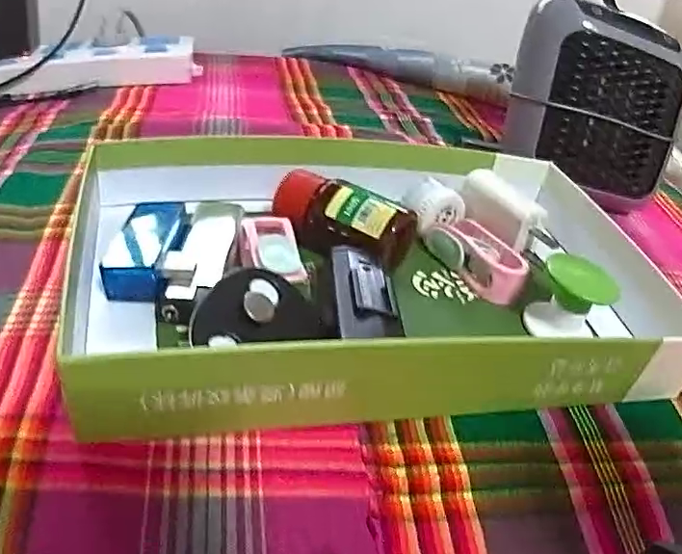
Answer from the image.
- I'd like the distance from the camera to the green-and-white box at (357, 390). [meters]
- approx. 0.172m
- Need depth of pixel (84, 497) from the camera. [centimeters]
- approx. 14.4cm
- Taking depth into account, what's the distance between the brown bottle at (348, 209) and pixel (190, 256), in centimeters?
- approx. 6.5cm
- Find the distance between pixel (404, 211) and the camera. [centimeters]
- approx. 23.8cm
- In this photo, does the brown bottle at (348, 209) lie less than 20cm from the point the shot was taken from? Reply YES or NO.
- NO
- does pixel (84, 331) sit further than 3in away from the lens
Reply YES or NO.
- YES
